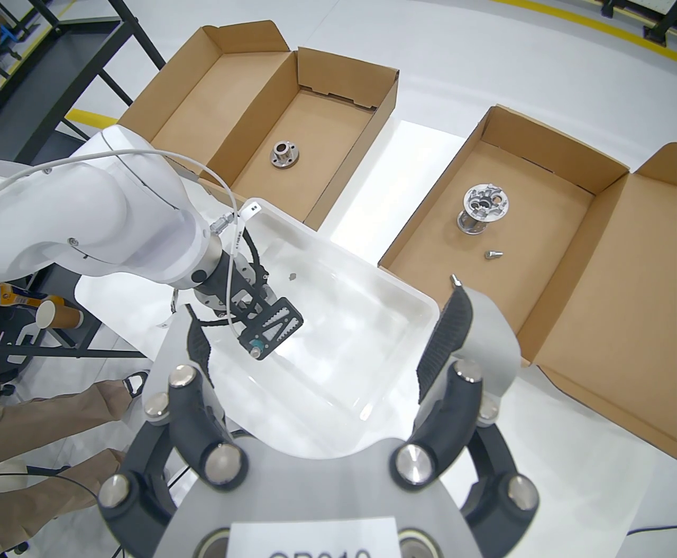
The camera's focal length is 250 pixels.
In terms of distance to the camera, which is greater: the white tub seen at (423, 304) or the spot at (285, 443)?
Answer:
The spot at (285, 443).
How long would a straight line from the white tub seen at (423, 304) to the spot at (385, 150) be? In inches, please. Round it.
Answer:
12 inches.
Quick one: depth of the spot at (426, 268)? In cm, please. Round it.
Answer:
39 centimetres.
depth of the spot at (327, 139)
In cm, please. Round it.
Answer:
47 centimetres.
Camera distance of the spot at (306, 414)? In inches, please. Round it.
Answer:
14 inches.
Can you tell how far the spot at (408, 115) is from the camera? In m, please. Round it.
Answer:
1.09 metres.
